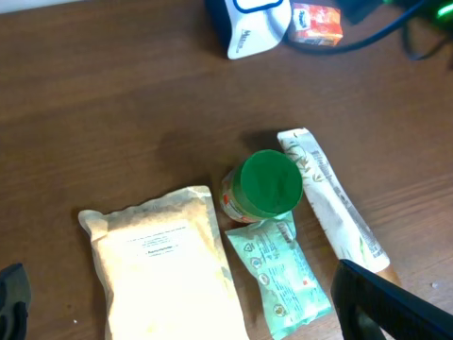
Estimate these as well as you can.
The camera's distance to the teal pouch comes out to 32.1 centimeters.
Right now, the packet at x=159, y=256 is 23.8 centimeters from the gripper tips.
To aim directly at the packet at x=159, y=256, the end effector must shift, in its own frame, down.
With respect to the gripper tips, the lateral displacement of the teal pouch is 12.1 centimeters right.
